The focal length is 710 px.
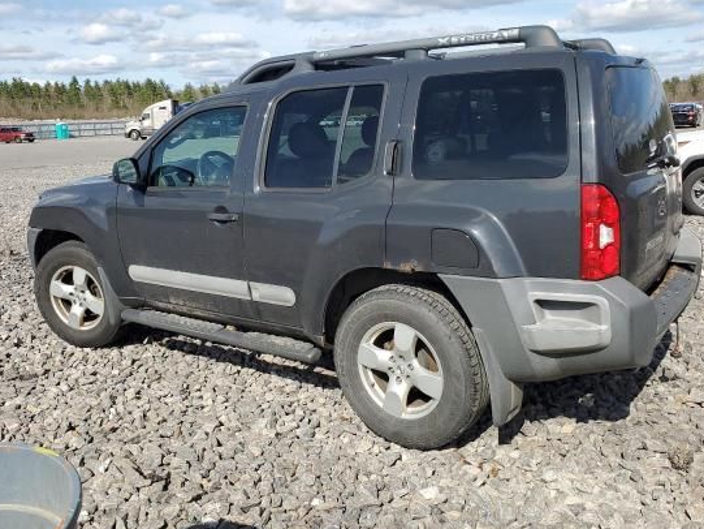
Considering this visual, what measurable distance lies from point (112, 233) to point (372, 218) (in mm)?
2186

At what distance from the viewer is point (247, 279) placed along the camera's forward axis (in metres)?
4.26

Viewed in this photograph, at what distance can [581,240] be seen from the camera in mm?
3131

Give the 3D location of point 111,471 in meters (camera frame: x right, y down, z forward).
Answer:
(-1.21, 1.03, 3.60)

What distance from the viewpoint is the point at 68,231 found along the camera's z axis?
5.16m

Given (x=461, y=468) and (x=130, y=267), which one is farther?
(x=130, y=267)

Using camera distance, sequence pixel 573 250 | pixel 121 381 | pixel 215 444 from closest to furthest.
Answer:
pixel 573 250 → pixel 215 444 → pixel 121 381

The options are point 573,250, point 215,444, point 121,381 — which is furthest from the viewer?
point 121,381

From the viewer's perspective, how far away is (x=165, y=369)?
495 cm

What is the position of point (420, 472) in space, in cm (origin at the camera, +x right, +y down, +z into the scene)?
(34, 103, 357)

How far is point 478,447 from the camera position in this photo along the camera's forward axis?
12.4 ft

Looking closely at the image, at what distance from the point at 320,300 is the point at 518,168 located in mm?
1301

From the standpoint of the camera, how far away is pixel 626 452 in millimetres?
3635

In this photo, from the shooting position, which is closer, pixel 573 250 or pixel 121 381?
pixel 573 250

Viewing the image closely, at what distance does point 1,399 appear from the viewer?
451cm

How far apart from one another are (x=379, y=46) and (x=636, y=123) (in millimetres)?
1478

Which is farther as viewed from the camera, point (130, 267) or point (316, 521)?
point (130, 267)

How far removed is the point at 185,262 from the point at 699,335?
3.70m

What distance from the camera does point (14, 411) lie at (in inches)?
172

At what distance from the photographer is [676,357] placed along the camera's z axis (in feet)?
15.7

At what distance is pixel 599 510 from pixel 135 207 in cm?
335

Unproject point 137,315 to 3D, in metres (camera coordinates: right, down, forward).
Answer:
(-1.46, 0.35, 4.87)

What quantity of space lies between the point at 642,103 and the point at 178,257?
9.50ft
